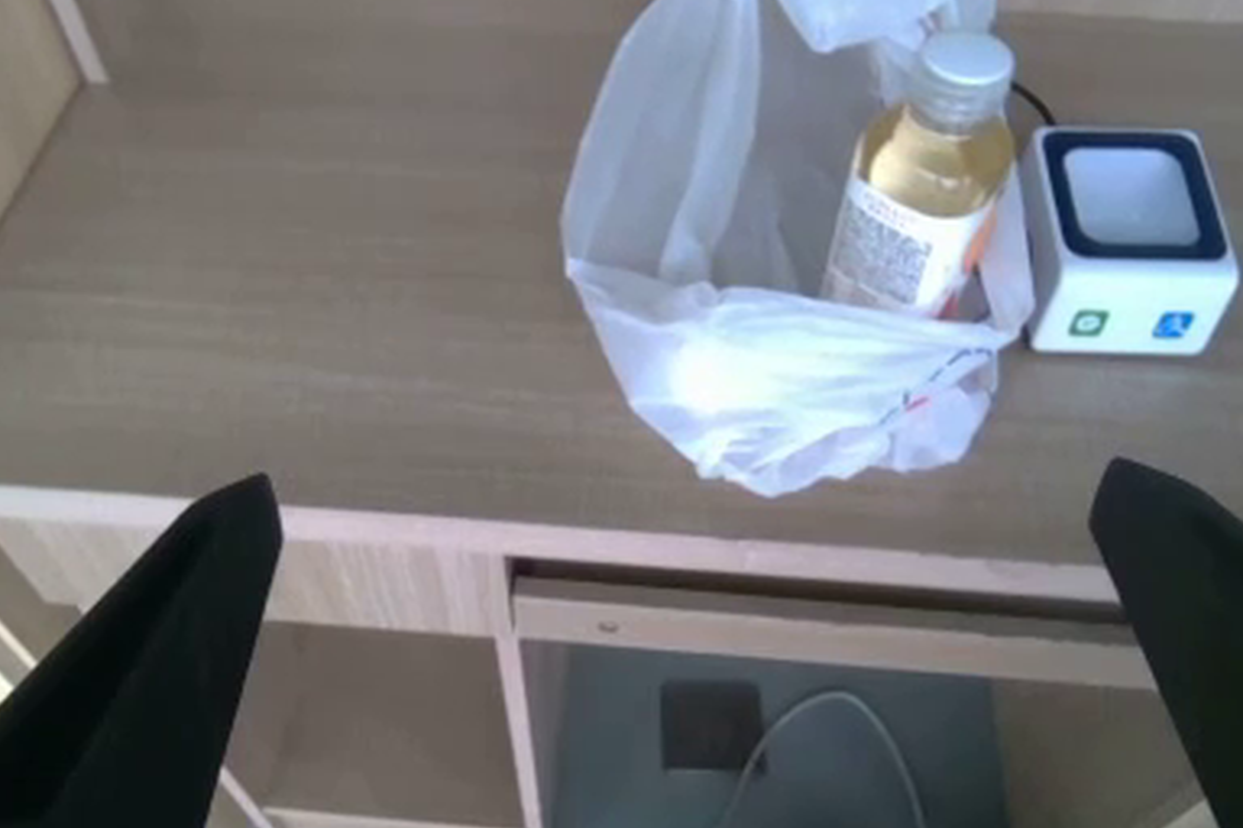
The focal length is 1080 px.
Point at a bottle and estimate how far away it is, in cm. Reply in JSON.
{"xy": [930, 163], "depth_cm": 44.4}
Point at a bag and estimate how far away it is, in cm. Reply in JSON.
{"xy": [801, 389], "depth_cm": 47.1}
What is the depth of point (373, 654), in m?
1.128
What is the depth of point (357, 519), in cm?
51.2
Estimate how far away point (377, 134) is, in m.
0.670
